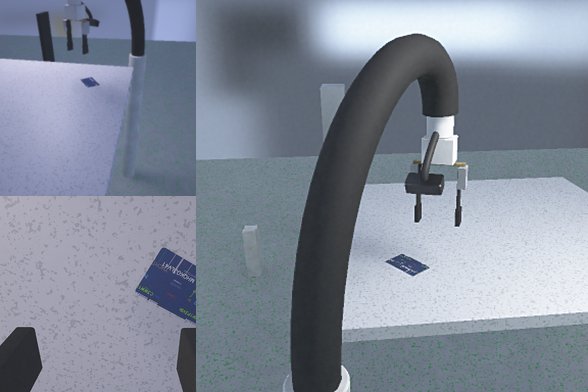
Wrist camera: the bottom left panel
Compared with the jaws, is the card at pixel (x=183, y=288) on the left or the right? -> Right.
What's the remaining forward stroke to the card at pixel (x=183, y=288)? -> Approximately 4.4 inches.
